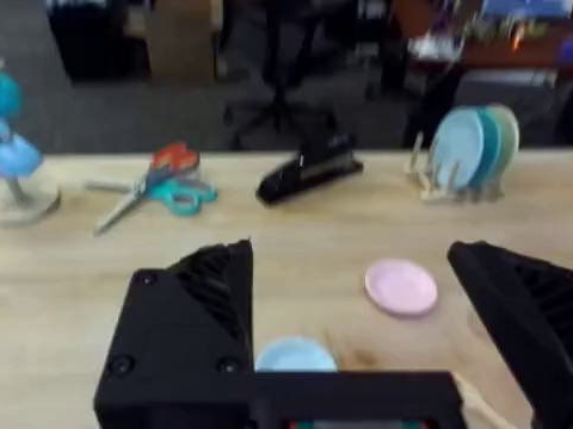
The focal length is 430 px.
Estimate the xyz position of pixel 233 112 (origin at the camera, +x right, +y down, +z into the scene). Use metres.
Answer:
(-0.349, -0.664, 2.818)

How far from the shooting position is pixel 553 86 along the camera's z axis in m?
3.126

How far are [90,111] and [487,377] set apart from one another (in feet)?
9.372

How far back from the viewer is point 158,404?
3.61 inches

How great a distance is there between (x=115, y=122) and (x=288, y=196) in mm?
2336

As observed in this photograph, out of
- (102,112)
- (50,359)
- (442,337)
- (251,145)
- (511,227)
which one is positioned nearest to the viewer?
(50,359)

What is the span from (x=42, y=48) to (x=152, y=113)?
169.6 cm

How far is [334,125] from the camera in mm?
2685

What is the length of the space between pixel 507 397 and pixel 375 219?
0.874 feet

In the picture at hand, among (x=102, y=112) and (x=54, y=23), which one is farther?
(x=54, y=23)

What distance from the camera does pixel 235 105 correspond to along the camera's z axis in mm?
2831

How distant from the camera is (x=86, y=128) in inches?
101.07

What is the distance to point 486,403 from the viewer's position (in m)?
0.415

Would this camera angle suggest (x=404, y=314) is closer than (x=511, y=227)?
Yes

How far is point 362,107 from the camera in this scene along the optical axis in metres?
2.894

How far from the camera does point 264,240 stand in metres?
0.570

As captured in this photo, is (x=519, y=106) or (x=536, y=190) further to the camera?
(x=519, y=106)

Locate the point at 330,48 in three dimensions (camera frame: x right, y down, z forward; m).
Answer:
(0.221, -0.858, 2.274)

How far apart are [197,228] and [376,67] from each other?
3242 millimetres

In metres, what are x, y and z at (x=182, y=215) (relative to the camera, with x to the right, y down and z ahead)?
(-0.147, 0.001, 0.599)

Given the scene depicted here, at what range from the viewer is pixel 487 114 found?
0.610 meters

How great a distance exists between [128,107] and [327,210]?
253.2 cm

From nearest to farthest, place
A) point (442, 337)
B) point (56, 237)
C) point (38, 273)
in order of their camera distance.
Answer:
point (442, 337) → point (38, 273) → point (56, 237)
